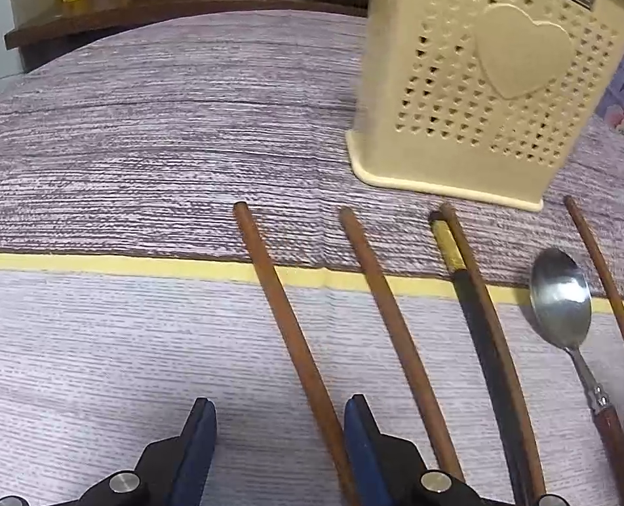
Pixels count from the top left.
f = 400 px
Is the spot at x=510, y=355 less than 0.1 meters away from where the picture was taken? no
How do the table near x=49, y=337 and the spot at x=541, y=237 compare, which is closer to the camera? the table near x=49, y=337
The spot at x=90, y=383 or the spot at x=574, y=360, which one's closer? the spot at x=90, y=383
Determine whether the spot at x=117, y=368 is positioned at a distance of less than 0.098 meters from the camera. no
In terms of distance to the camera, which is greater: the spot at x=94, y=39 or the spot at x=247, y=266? the spot at x=94, y=39
